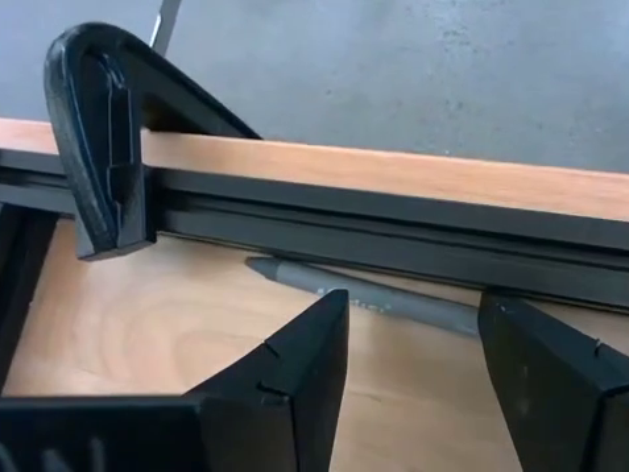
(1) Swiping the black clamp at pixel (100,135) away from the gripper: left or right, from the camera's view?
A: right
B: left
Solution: B
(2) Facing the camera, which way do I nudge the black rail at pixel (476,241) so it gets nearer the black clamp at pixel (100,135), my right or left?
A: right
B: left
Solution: A
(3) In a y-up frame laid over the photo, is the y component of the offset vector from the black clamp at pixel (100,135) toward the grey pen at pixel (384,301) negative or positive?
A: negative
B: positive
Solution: A
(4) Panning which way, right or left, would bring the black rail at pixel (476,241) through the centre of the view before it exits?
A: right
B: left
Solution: A
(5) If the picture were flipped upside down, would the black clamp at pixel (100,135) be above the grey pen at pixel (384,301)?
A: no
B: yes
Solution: A
